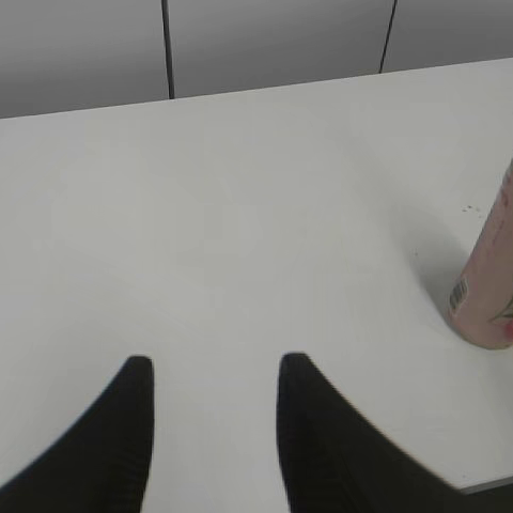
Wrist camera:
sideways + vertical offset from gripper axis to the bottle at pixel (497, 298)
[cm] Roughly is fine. 22 right, then 11 down
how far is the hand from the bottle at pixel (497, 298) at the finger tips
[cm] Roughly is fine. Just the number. 37
